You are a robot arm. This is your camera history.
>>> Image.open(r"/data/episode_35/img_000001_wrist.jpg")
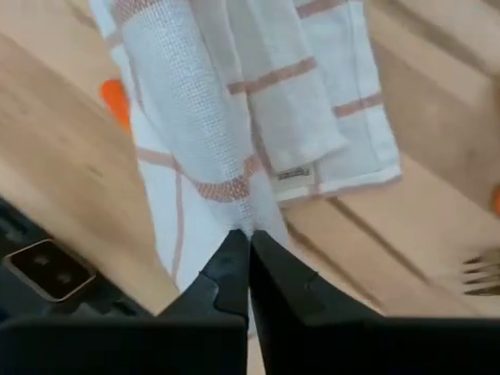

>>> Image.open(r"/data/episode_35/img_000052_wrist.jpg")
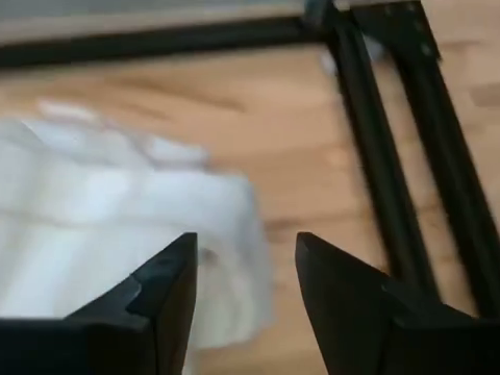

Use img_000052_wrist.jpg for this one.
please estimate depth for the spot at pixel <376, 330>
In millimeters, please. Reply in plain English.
67 mm from the camera.
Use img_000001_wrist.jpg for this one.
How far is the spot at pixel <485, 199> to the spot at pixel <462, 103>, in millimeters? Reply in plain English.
59 mm or so.
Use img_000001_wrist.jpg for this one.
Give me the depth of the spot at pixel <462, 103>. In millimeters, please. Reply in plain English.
I'd estimate 211 mm.
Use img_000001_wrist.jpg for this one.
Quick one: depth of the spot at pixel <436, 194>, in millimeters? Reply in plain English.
The camera is 217 mm from the spot at pixel <436, 194>.
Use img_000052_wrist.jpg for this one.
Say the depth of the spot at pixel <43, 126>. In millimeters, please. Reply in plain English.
Estimated at 236 mm.
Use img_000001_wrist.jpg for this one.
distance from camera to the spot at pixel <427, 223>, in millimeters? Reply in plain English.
Its depth is about 219 mm.
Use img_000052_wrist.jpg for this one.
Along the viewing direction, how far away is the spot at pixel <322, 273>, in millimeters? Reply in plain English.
I'd estimate 88 mm.
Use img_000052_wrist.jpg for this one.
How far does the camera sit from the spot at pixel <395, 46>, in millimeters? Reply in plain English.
Close to 274 mm.
